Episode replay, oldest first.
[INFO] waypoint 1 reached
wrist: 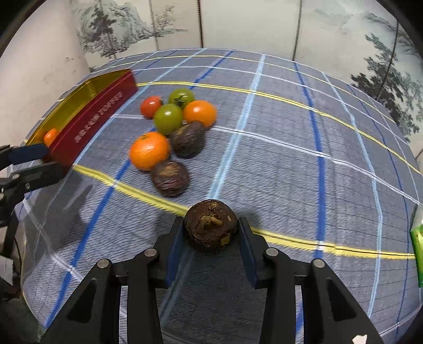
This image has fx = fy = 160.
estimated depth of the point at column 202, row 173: 156 mm.
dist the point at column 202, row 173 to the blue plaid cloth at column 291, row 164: 94 mm.
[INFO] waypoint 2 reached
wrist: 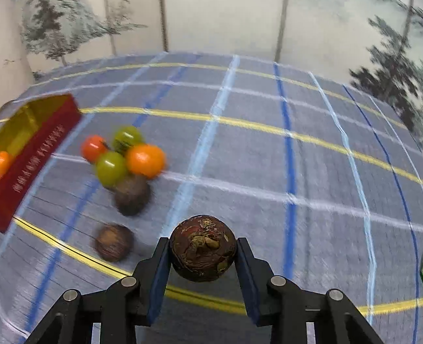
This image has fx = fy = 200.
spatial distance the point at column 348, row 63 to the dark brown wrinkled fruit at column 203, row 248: 885 mm.
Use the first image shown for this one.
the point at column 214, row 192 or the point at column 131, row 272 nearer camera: The point at column 131, row 272.
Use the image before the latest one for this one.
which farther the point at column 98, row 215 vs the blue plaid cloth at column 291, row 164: The blue plaid cloth at column 291, row 164.
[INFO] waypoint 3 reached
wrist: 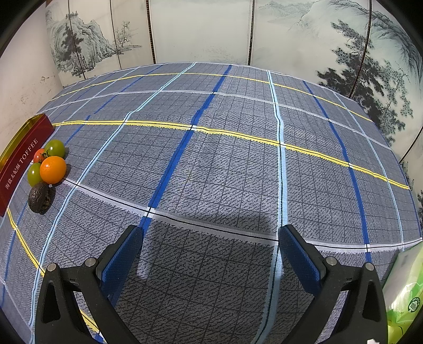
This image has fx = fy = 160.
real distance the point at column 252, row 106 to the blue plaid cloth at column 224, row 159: 118 mm.
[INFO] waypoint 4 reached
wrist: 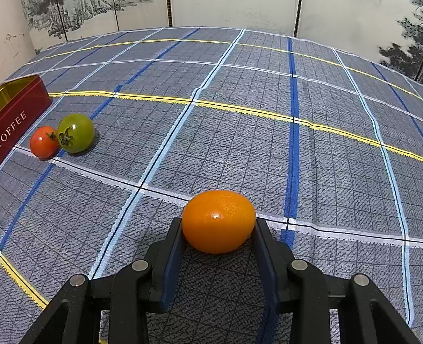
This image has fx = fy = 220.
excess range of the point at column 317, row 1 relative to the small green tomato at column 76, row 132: 337 mm.
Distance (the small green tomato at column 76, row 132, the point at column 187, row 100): 116 mm.
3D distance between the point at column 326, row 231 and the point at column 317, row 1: 774 mm.
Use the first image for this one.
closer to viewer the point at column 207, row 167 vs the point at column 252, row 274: The point at column 252, row 274.
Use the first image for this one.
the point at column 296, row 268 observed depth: 66 mm.
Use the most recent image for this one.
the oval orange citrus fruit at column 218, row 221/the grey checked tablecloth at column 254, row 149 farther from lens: The grey checked tablecloth.
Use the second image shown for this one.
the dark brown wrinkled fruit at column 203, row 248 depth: 99 mm.
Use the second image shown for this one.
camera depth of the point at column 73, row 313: 45 mm.
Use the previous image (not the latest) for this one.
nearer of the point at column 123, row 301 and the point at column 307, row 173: The point at column 123, row 301.
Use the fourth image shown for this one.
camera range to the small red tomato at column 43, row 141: 155 mm.
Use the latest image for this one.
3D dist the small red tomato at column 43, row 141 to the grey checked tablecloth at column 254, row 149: 194 mm.
